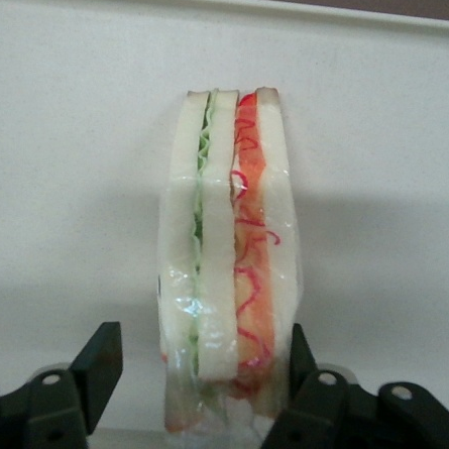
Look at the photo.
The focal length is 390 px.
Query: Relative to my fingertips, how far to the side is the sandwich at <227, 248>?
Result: 1.0 centimetres to the right
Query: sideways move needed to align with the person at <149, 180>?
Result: person not visible
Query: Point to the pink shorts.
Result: no pink shorts in view
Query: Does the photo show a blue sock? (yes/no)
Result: no
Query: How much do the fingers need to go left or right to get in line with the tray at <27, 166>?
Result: 9.4 centimetres to the left
